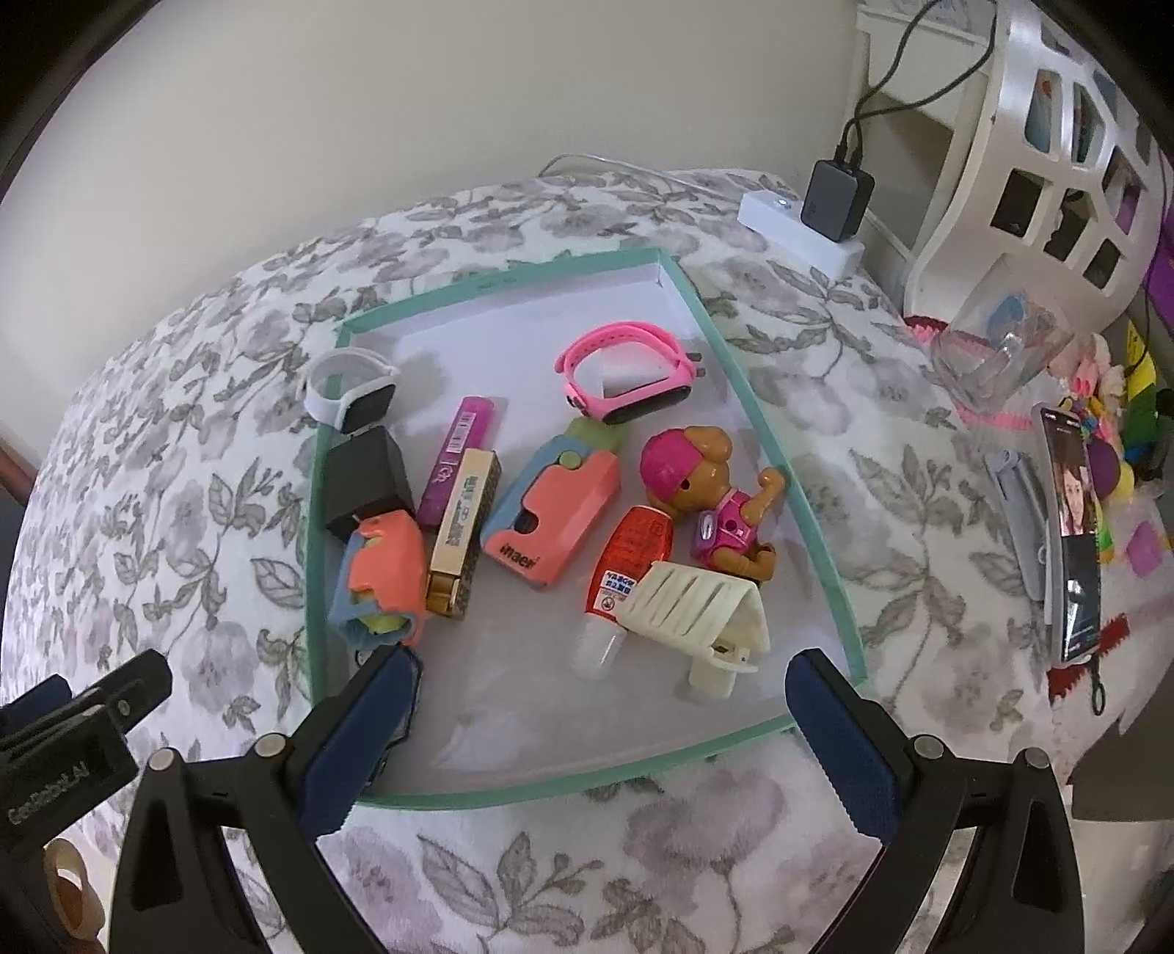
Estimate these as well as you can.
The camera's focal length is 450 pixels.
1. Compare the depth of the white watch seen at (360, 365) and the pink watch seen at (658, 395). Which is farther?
the white watch
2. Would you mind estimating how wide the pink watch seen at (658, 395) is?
6.1 cm
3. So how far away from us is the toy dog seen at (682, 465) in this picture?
18.7 cm
